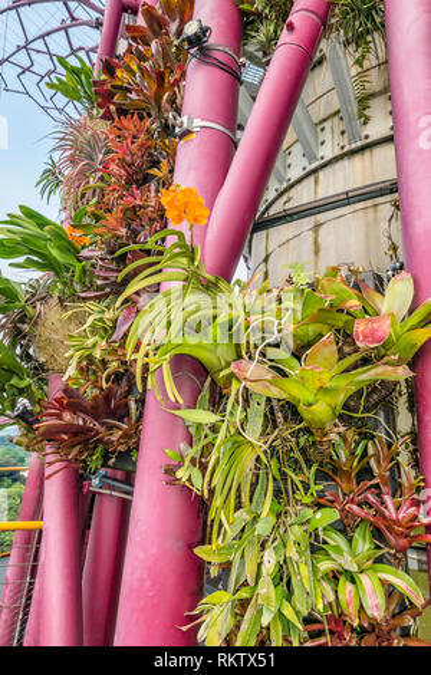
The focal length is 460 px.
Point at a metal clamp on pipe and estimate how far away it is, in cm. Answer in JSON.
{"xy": [198, 125], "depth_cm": 204.4}
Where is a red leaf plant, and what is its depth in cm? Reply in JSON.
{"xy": [89, 425], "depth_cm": 186.0}
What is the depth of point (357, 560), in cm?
132.8
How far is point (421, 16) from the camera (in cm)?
169.1
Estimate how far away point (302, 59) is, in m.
1.946
